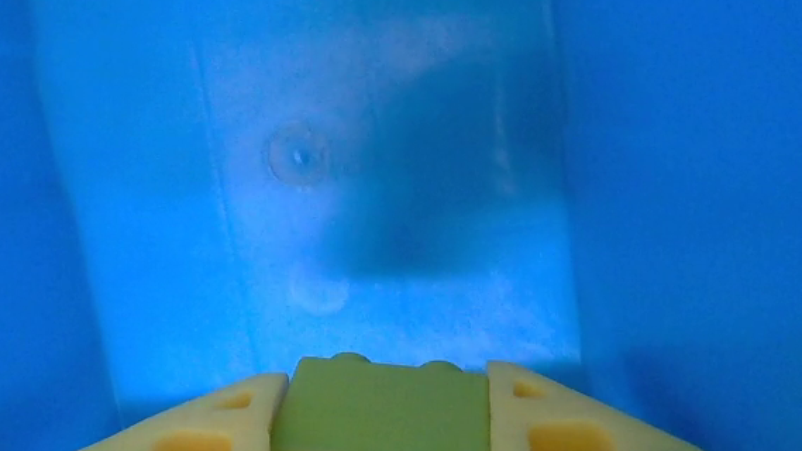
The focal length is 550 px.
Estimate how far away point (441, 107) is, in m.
0.130
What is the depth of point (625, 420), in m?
0.070
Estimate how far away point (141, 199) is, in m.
0.142
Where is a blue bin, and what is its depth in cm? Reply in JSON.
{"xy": [261, 112], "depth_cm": 13.5}
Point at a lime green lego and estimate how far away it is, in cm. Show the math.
Position in the image: (379, 446)
Edges: (272, 442), (488, 442)
Apparent size = 488 − 272 = 216 px
True size ≈ 2.8 cm
Depth = focal length × true size / apparent size = 550 × 2.8 / 216 = 7.1 cm
